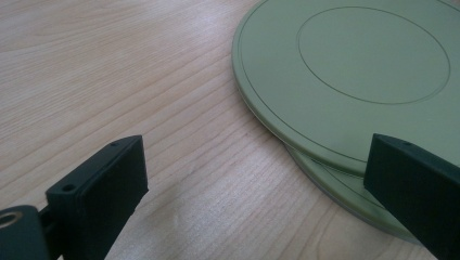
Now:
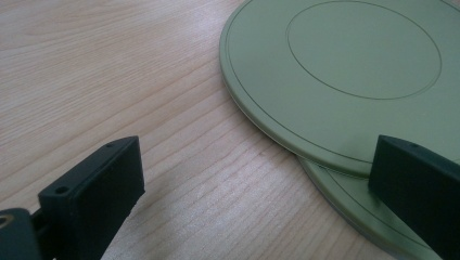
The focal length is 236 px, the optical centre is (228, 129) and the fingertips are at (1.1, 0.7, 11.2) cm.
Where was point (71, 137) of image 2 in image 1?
[76, 123]
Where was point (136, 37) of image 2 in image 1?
[135, 35]
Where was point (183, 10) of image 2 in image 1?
[179, 9]
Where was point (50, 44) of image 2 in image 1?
[57, 43]
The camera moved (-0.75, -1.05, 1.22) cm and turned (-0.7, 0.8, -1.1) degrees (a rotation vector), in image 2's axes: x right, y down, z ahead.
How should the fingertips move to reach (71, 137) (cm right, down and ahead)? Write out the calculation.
Match in image 1: (76, 123)
Lens distortion: small
Without the rotation = (76, 123) rotated by (0.7, -0.8, 1.1) degrees = (71, 117)
Shift in y = 117 - 137 = -20 px
Pixels from centre = 117 - 129 = -12 px
Depth = (focal length · move down - pixels from centre · move ahead) / shift = (236 · (-1.05) - (-12) · 1.22) / (-20) = (-247.8 - (-14.64)) / (-20) = -233.16 / (-20) = 11.7 cm
Right of the camera = (x - centre x) · depth / focal length = (71 - 228) · 11.7 / 236 = -7.8 cm
Down from the camera = (y - centre y) · depth / focal length = (137 - 129) · 11.7 / 236 = 0.4 cm
Offset = (right, down, depth) - fingertips = (-7.8, 0.4, 11.7) - (1.1, 0.7, 11.2) = (-8.9, -0.3, 0.5) cm
Between the fingers? no
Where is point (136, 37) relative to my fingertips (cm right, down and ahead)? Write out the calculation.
Match in image 1: (135, 35)
Lens distortion: small
Without the rotation = (135, 35) rotated by (0.7, -0.8, 1.1) degrees = (133, 29)
Shift in y = 29 - 37 = -8 px, too small to triangulate
Estimated depth ≈ 16.0 cm
Right of the camera = (x - centre x) · depth / focal length = (136 - 228) · 16.0 / 236 = -6.2 cm
Down from the camera = (y - centre y) · depth / focal length = (37 - 129) · 16.0 / 236 = -6.2 cm
Offset = (right, down, depth) - fingertips = (-6.2, -6.2, 16.0) - (1.1, 0.7, 11.2) = (-7.3, -6.9, 4.8) cm
Between the fingers? no
